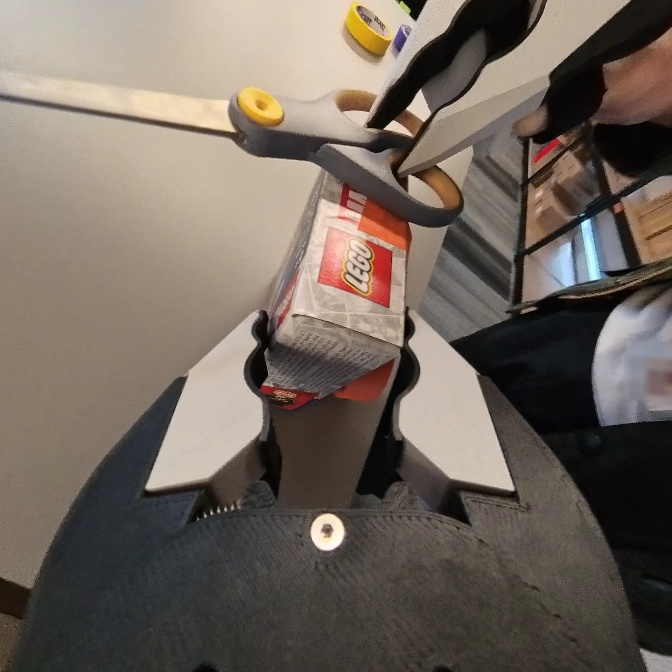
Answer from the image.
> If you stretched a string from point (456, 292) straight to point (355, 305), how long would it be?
1774 millimeters
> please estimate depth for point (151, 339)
199 millimeters
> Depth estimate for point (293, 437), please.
218 millimeters
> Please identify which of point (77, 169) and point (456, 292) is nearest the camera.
point (77, 169)
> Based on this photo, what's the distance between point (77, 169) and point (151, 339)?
151 millimeters
